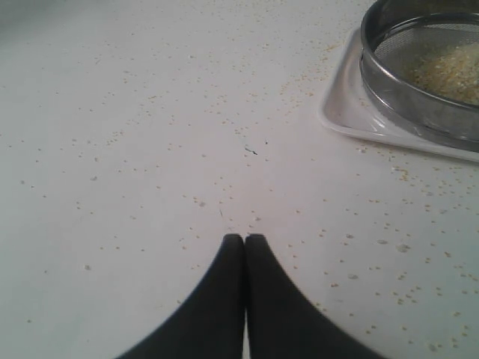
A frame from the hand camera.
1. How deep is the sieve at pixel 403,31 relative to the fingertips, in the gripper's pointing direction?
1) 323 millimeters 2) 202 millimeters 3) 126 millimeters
1
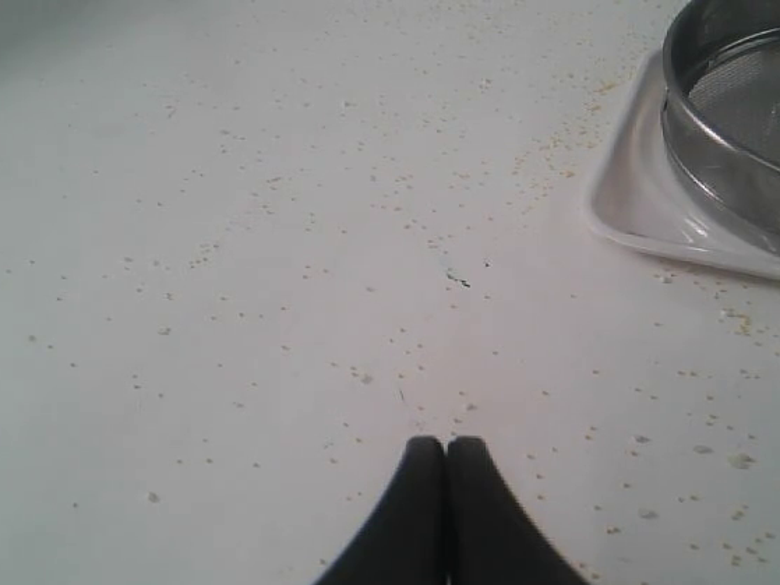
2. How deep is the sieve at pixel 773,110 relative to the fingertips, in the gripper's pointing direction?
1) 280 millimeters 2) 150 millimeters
1
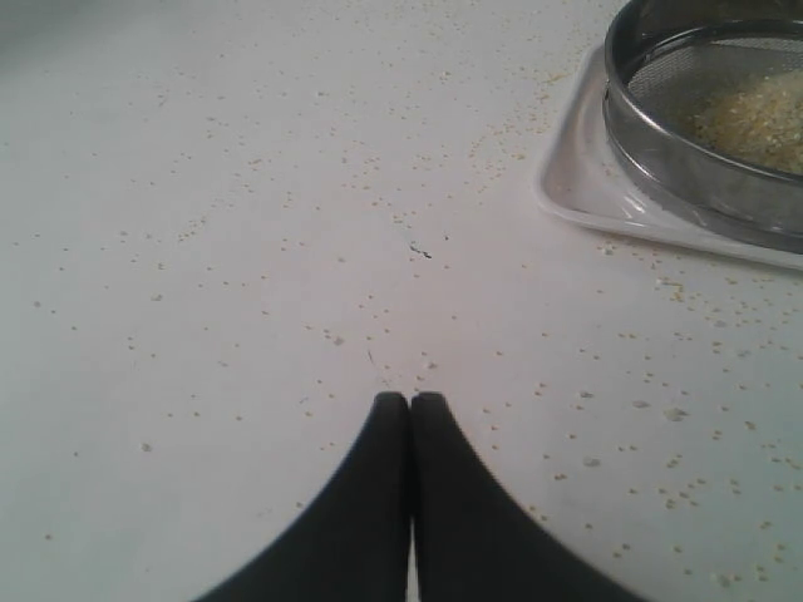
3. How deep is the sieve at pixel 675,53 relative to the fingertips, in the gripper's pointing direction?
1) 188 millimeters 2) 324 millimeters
2
